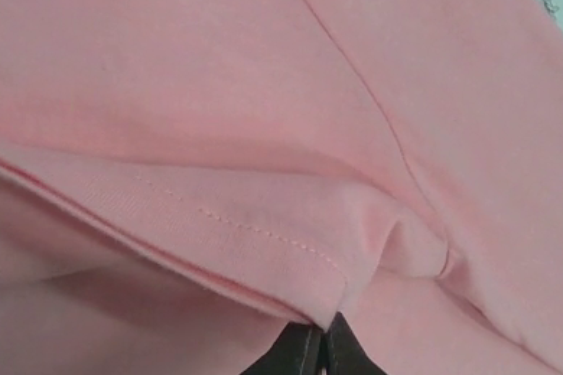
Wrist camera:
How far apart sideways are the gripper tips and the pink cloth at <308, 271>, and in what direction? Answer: left: 0.3 cm
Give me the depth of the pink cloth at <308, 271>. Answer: roughly 15.0 cm
